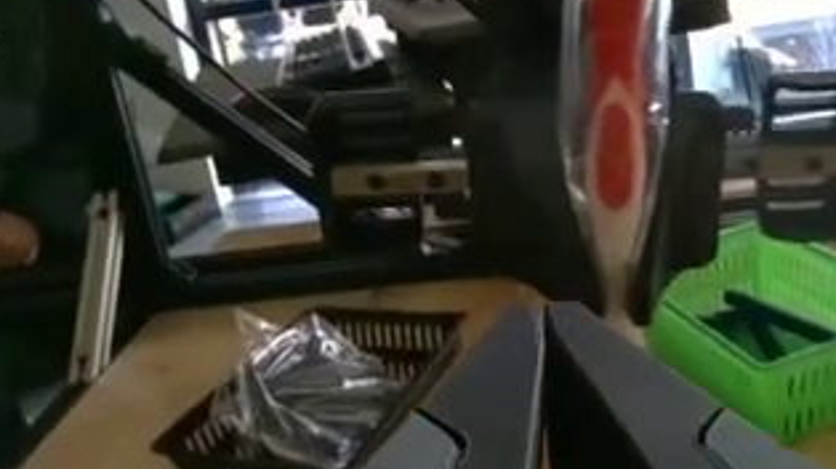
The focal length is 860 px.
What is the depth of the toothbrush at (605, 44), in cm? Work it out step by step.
True span ≈ 2.1 cm
Edge pixels: (566, 43), (667, 46)
Span in pixels = sqrt((667 - 566)^2 + (46 - 43)^2) = 101 px
Distance from the camera = focal length * true span / span in pixels = 860 * 2.1 / 101 = 17.9 cm
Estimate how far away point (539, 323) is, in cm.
9.6
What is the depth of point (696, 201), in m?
0.27
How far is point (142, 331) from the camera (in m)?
0.67
